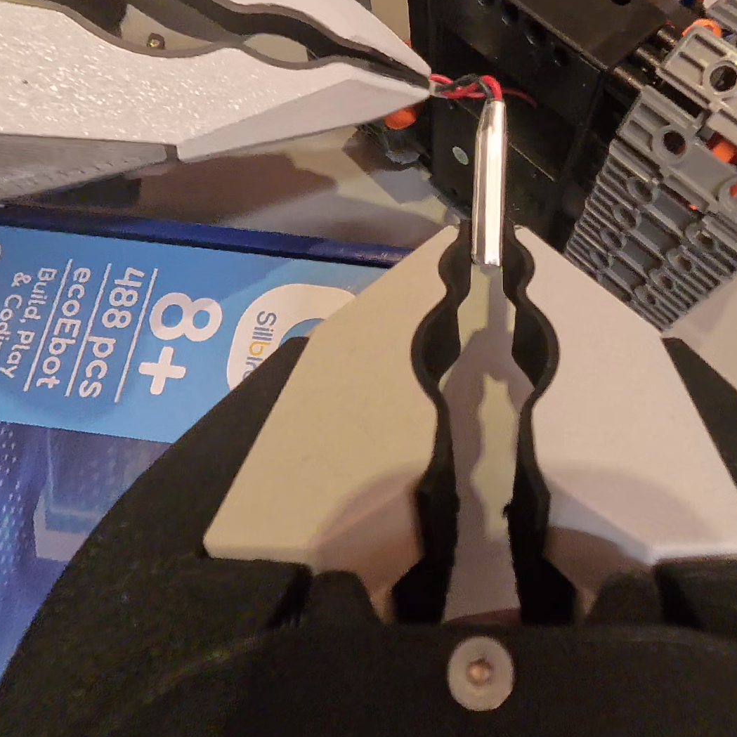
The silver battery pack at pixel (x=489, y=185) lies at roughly 0.123 m from the camera.
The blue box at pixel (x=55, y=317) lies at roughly 0.197 m from the camera.
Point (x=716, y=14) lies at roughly 0.085 m from the camera.
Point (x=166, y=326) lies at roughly 0.188 m from the camera.
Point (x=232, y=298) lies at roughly 0.185 m from the camera.
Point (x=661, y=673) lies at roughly 0.050 m from the camera.
